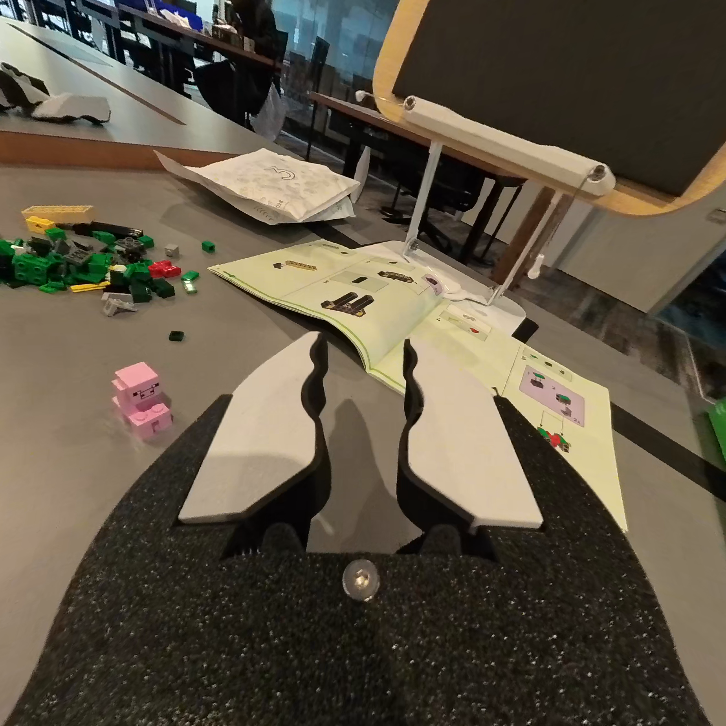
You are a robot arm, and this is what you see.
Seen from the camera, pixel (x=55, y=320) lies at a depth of 208 mm.
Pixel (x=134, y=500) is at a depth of 65 mm.
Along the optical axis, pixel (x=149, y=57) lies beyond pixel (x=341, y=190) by 2726 mm.
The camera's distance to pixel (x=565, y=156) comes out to 259 mm.
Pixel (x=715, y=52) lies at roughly 222 mm from the camera.
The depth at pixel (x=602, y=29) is 249 mm.
